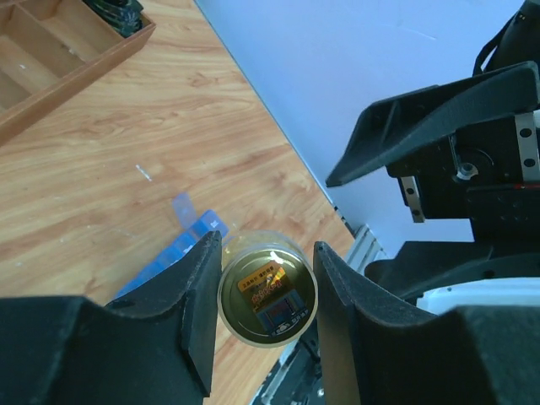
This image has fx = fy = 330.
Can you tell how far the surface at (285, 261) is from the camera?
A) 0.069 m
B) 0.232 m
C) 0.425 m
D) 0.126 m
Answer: D)
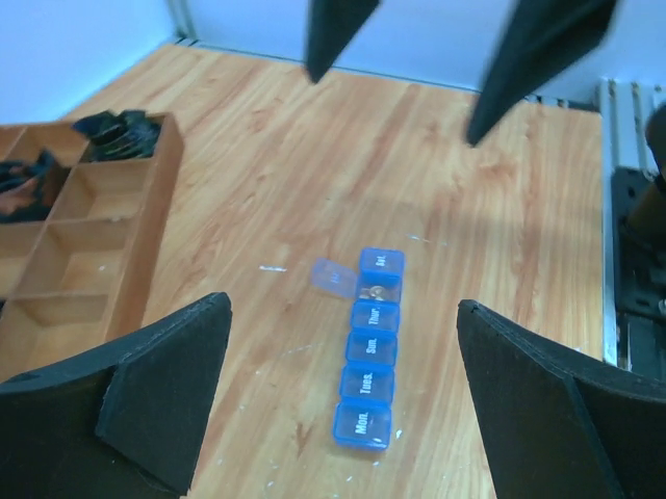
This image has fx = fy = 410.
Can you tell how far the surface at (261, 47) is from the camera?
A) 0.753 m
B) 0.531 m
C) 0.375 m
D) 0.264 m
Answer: A)
